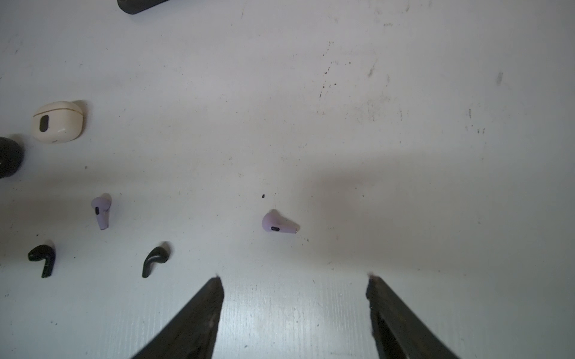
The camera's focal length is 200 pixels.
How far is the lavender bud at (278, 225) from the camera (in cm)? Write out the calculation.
Real span ≈ 3.1 cm
Edges: (264, 216), (291, 233)
Span in the image = √((291 - 264)² + (233 - 216)²) = 32 px
Distance = focal length × real span / span in the image = 200 × 3.1 / 32 = 19.4 cm
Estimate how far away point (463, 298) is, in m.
0.16
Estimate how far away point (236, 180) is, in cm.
20.9
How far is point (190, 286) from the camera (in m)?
0.20
